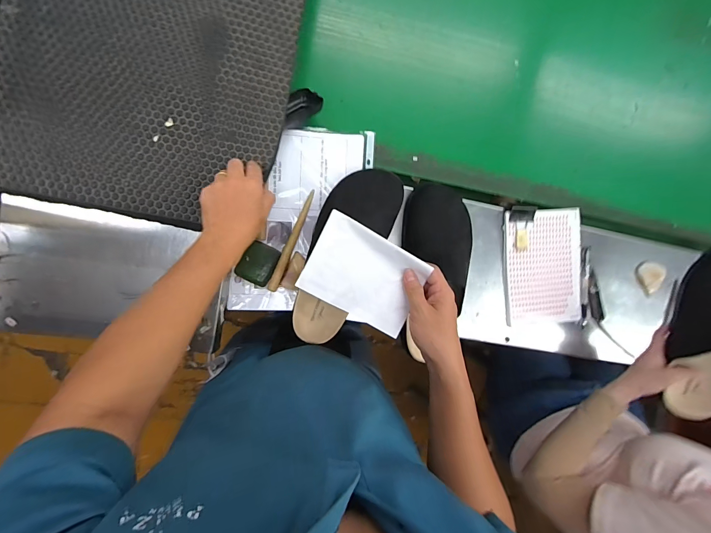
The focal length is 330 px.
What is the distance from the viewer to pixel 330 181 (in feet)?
1.838

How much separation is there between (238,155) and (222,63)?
131 mm

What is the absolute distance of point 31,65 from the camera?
443 millimetres

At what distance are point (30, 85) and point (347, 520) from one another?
0.635 m

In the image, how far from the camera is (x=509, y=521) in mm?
365

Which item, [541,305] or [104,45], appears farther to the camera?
[541,305]

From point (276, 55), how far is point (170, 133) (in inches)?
7.58

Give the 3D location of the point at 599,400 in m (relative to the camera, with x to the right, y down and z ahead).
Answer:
(0.429, 0.236, 0.585)

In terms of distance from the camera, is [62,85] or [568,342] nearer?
[62,85]

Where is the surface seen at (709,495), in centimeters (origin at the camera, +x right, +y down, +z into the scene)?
(50.2, 32.5, 47.1)

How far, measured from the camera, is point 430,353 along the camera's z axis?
0.388 metres

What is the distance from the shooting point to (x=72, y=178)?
458mm

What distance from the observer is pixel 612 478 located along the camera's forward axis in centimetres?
60.7

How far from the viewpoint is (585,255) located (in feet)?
2.082

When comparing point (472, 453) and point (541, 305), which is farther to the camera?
point (541, 305)

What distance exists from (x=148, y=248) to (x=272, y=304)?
0.198 m

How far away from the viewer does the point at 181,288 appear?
35.1 cm

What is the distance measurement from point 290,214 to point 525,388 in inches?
25.60

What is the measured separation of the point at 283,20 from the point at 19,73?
36.0cm

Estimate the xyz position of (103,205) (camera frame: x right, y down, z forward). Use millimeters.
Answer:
(-353, -85, 465)

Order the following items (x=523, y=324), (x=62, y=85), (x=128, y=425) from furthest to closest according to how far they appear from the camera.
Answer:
(x=523, y=324), (x=62, y=85), (x=128, y=425)

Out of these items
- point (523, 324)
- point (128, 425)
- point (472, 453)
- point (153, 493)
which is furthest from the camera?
point (523, 324)

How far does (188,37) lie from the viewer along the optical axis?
47.1cm
